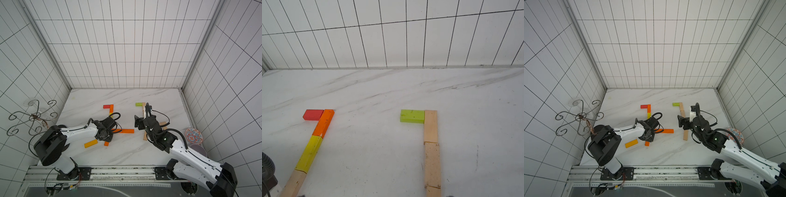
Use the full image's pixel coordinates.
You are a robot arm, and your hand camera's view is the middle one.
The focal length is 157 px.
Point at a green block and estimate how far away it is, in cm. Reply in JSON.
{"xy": [412, 116], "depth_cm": 39.7}
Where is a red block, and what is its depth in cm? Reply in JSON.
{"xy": [313, 115], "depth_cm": 46.3}
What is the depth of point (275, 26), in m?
0.589
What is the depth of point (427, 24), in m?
0.451
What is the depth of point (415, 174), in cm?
32.2
